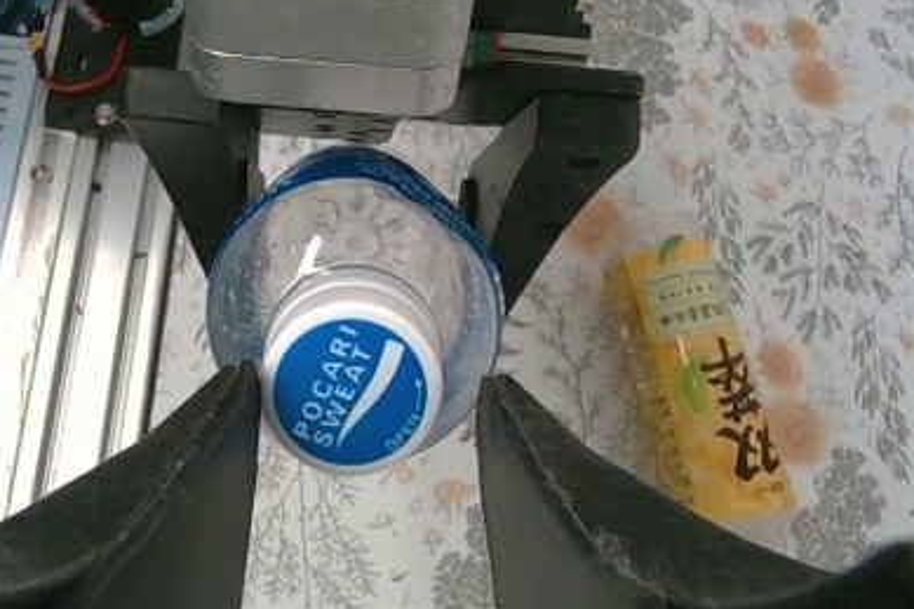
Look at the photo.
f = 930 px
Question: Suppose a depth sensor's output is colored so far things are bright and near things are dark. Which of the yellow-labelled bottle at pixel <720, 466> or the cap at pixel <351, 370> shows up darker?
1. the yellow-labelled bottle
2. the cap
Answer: 2

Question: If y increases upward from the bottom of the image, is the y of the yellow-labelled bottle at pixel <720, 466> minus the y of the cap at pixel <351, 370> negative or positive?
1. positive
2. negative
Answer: 2

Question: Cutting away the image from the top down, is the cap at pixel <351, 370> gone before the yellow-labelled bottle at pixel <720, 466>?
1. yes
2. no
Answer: 1

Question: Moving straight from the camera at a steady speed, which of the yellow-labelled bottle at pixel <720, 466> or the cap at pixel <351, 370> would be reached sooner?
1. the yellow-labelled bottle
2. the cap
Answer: 2

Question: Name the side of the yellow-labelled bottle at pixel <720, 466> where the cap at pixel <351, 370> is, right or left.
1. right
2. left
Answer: 2

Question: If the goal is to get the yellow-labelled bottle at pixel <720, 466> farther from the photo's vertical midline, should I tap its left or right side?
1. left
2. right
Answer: 1

